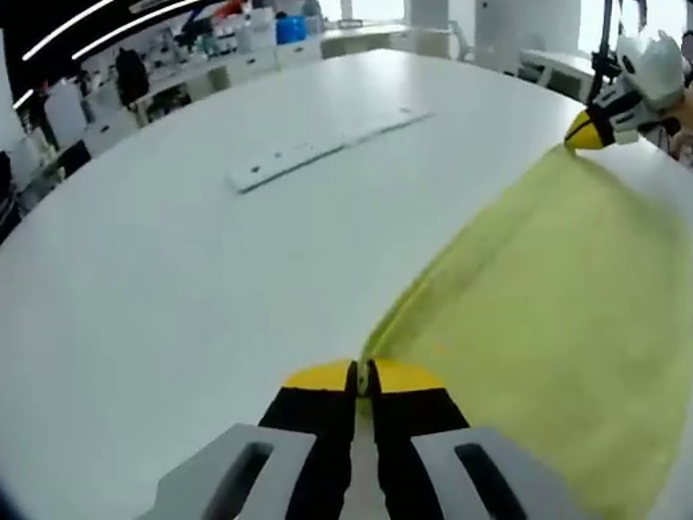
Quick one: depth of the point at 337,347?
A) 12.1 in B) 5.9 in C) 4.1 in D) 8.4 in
B) 5.9 in
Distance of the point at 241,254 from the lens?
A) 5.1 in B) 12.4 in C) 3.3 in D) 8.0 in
D) 8.0 in
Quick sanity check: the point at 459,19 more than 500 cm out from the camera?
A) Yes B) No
B) No
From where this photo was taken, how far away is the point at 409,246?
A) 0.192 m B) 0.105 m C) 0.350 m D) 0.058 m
A) 0.192 m
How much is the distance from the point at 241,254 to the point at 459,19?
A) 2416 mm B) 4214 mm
B) 4214 mm
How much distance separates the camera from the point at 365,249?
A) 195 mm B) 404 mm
A) 195 mm
